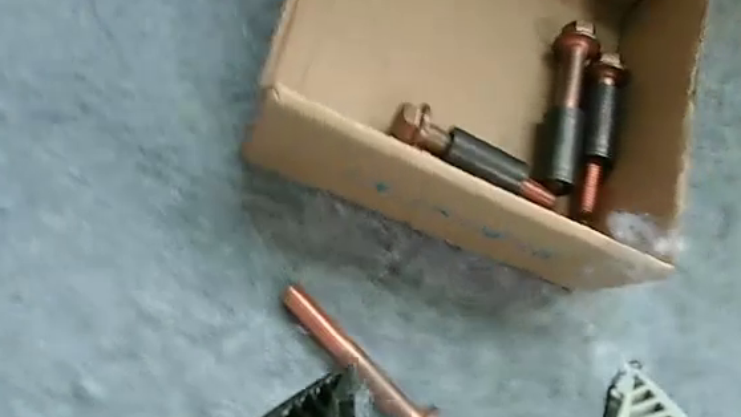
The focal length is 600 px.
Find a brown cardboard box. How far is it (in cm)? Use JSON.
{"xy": [404, 189], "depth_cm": 20.0}
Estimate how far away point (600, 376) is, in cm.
25.7
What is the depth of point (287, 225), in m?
0.220
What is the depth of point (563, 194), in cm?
25.6
